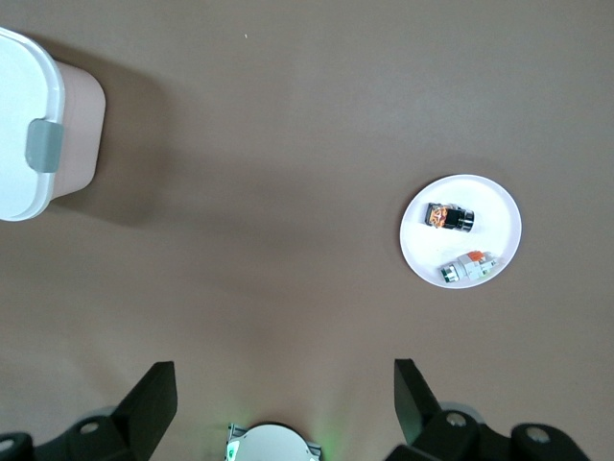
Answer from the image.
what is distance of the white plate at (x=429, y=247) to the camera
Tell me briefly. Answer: Along the camera's viewing axis, the white plate at (x=429, y=247) is 60.4cm out.
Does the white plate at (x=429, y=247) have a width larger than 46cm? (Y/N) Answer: N.
